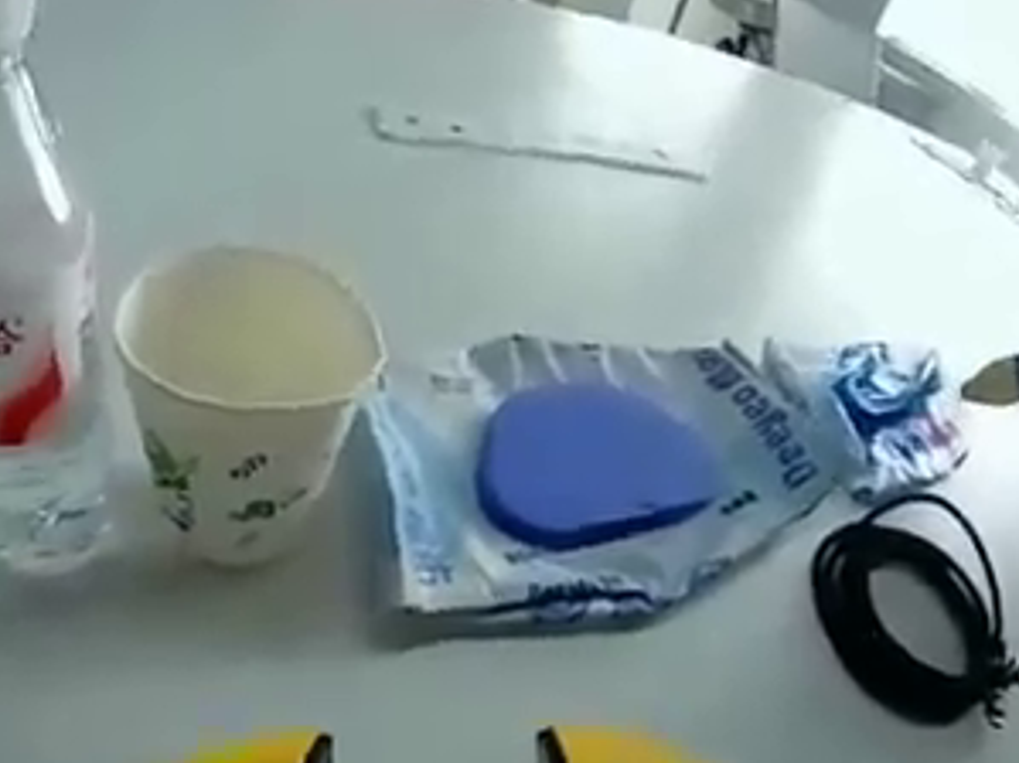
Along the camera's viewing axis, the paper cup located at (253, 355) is 20.7 centimetres out.
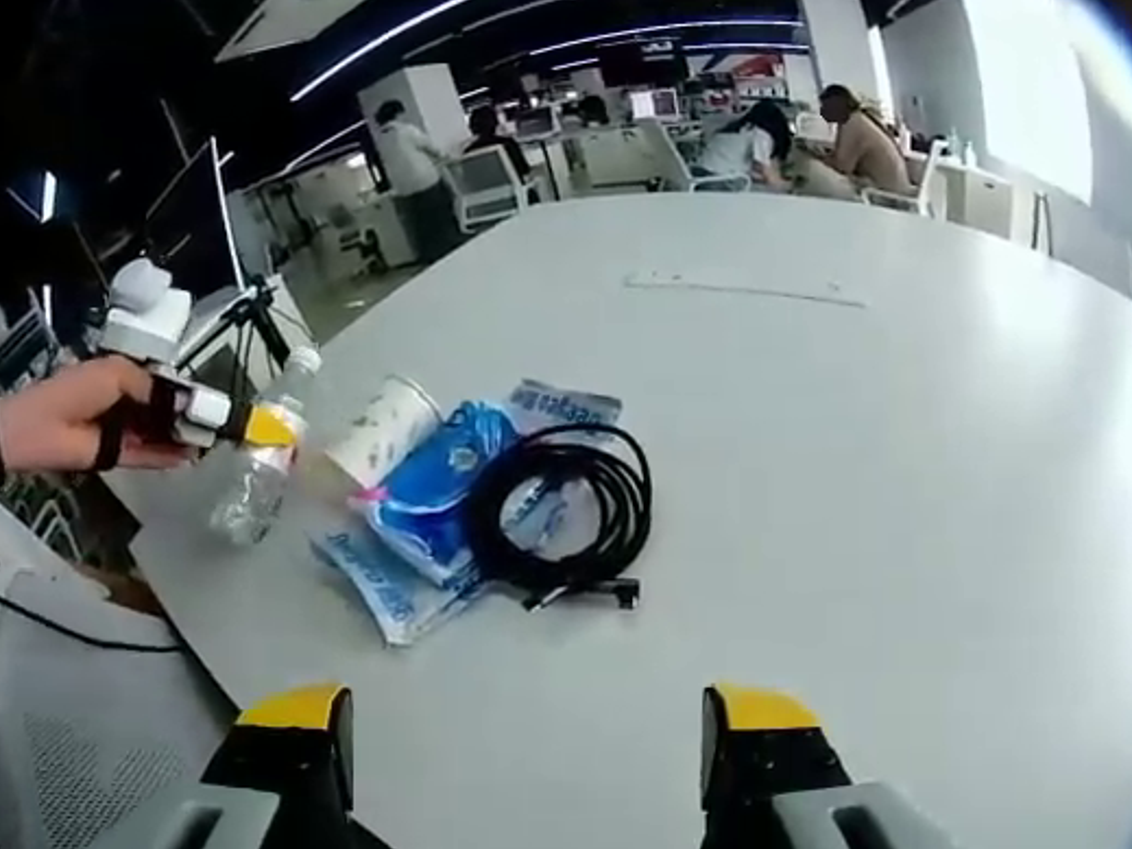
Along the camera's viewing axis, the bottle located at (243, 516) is 33.1 centimetres out.
